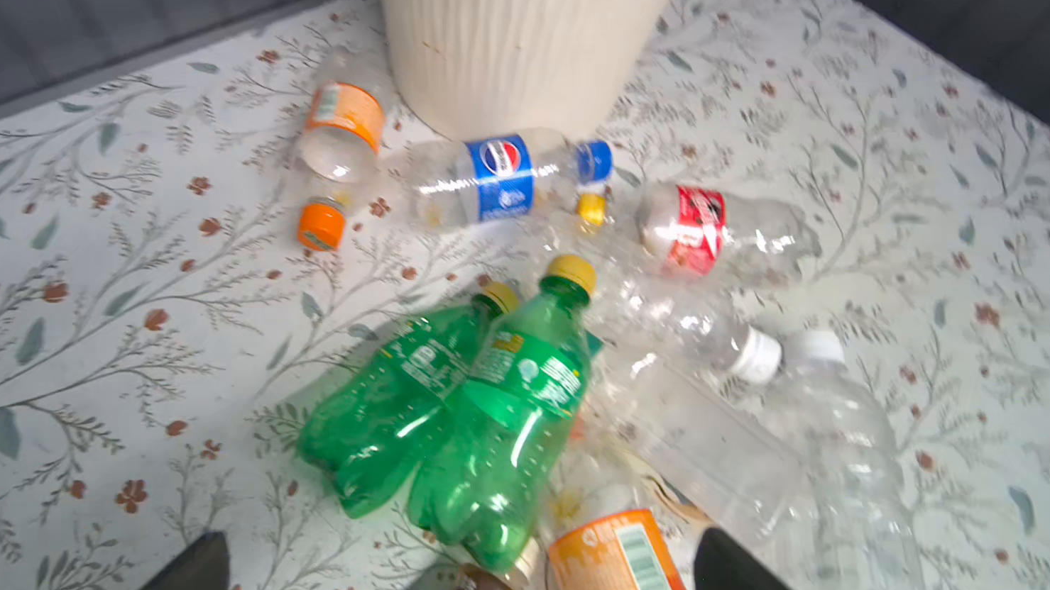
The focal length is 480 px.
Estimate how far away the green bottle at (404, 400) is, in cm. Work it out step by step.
True size ≈ 15.4 cm
Endpoints: (329, 476), (514, 291)
Size in the image = √((514 - 329)² + (476 - 291)²) = 262 px
Depth = focal length × true size / size in the image = 480 × 15.4 / 262 = 28.2 cm
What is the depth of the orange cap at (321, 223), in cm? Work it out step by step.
True size ≈ 3.3 cm
Endpoints: (316, 249), (327, 199)
Size in the image = √((327 - 316)² + (249 - 199)²) = 51 px
Depth = focal length × true size / size in the image = 480 × 3.3 / 51 = 31.1 cm
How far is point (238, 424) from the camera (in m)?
0.298
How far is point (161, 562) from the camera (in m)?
0.263
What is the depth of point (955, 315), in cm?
36.8
